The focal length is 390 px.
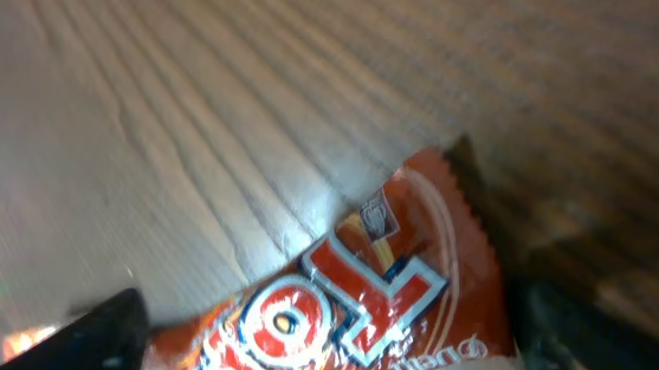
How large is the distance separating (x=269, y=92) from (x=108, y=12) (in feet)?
0.346

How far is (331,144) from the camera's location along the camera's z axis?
122 mm

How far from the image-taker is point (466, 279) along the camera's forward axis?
0.091 metres

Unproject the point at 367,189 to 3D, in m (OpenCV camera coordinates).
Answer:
(0.011, 0.001, 0.117)

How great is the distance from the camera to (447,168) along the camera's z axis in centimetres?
9.8

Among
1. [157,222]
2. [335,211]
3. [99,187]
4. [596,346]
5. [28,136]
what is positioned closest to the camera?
[596,346]

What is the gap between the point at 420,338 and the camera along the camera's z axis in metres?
0.091

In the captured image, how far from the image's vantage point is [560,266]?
0.094 metres

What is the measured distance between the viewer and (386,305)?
93 millimetres

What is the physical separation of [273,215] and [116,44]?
116 millimetres

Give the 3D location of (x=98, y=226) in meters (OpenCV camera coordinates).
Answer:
(-0.119, 0.021, 0.195)

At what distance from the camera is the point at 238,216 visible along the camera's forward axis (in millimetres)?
145

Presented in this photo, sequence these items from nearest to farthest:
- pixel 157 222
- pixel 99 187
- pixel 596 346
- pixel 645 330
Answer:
pixel 596 346, pixel 645 330, pixel 157 222, pixel 99 187

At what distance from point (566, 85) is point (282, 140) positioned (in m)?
0.083

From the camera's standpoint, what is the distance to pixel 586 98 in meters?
0.088

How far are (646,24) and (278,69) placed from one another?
0.317 ft

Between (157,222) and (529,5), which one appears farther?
(157,222)

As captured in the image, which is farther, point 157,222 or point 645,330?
point 157,222

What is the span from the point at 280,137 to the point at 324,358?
0.231 feet

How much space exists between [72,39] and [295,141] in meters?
0.150

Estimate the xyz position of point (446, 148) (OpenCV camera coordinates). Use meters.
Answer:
(0.031, -0.010, 0.104)

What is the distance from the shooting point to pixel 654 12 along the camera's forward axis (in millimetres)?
80

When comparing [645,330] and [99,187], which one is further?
[99,187]
